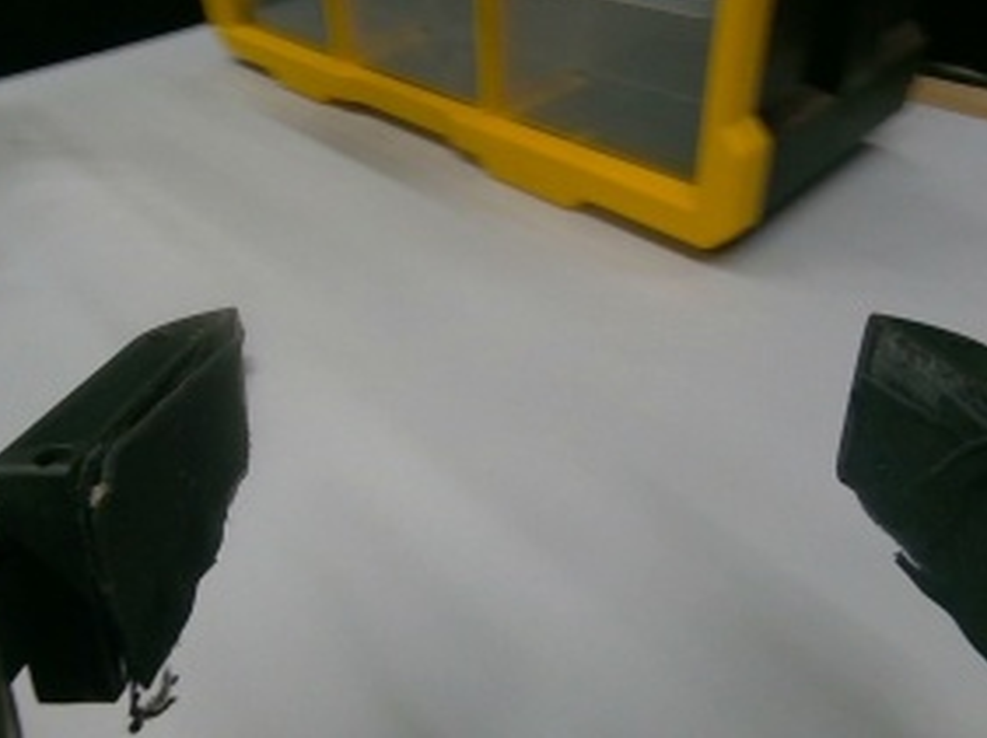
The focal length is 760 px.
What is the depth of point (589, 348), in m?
0.260
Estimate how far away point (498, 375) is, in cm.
25.2
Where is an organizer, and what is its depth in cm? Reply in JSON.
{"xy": [656, 50], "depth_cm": 27.9}
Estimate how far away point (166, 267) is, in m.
0.318
